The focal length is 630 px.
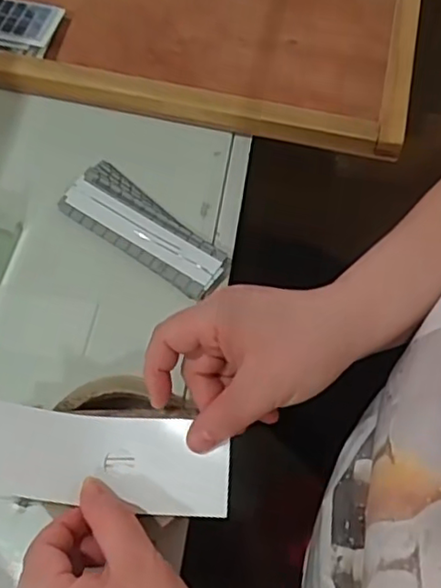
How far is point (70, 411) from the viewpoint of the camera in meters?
0.371

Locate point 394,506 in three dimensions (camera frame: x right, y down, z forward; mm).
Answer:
(83, 102, 300)

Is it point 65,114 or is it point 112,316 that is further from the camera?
point 65,114

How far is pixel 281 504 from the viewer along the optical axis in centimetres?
64.4

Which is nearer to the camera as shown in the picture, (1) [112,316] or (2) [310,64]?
(1) [112,316]

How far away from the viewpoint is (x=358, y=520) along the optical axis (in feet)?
1.254

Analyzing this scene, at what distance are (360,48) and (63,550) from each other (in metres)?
0.455

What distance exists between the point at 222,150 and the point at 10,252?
0.586 feet

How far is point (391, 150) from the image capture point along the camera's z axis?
48.7 centimetres

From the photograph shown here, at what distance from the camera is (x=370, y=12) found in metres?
0.559

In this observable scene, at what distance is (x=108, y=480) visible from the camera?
35.1 centimetres

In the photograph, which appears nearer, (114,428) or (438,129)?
(114,428)

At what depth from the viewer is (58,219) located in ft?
1.551

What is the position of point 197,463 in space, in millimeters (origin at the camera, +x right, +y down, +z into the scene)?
(-13, 95, 352)

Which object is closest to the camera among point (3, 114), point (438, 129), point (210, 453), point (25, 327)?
point (210, 453)

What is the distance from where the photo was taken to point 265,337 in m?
0.320

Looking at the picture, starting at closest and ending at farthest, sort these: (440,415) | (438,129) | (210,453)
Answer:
(440,415) → (210,453) → (438,129)

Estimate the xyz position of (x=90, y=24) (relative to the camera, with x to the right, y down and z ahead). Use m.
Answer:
(-0.113, -0.235, 0.554)

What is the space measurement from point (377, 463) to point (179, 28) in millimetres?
411

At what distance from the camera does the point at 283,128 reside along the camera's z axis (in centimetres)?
49.4

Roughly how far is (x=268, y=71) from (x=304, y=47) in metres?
0.042

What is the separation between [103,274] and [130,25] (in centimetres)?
23.8

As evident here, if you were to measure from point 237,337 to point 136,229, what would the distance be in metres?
0.167
